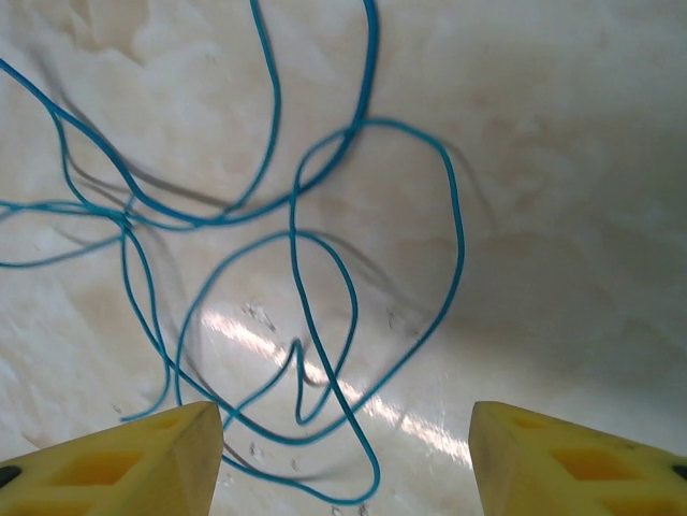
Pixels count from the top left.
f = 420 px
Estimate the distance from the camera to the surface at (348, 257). ~0.142 meters
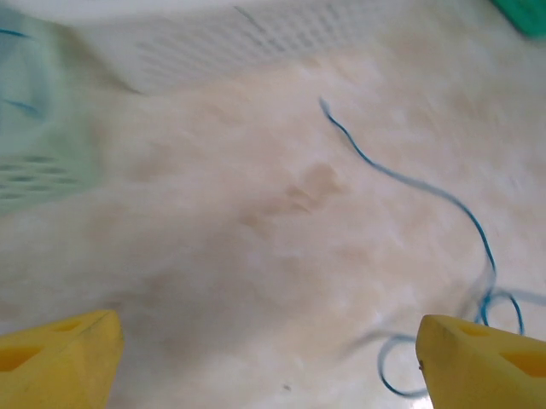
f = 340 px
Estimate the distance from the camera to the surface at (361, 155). ~0.245 meters
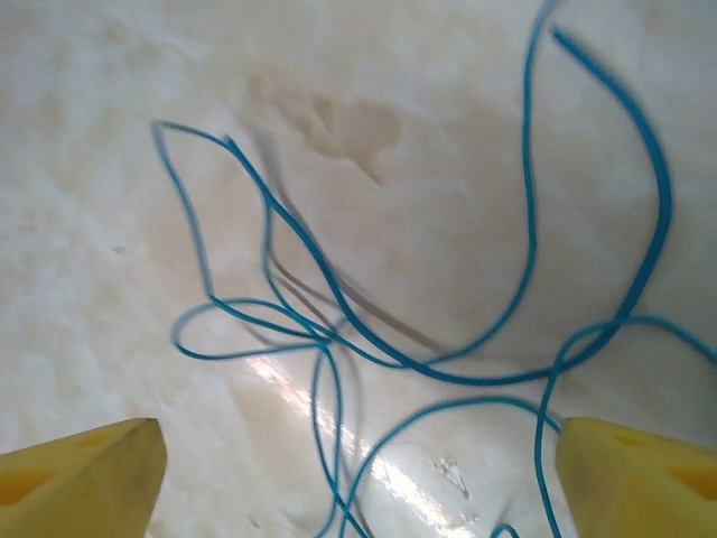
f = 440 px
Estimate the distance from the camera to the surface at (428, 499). ~0.150 meters
